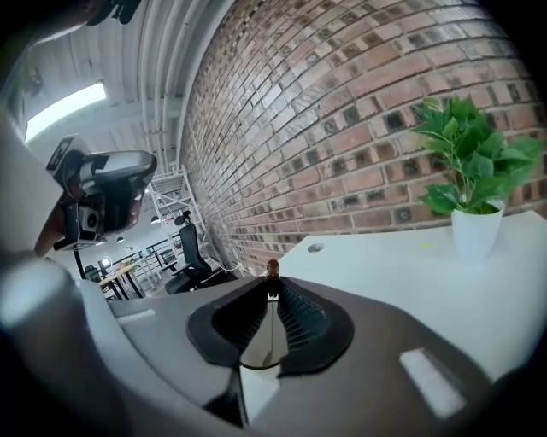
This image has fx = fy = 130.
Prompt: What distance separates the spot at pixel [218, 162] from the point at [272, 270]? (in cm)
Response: 100.7 centimeters

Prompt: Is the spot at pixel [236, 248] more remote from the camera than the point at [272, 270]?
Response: yes

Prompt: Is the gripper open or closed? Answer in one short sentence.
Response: The gripper's fingertips look closed or nearly closed.

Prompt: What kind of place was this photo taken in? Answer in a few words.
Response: An indoor office or workshop

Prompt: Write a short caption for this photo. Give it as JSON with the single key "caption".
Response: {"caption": "A gripper's view of a white table with a potted green plant beside a brick wall"}

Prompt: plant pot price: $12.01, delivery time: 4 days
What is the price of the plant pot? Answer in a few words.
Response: $12.01

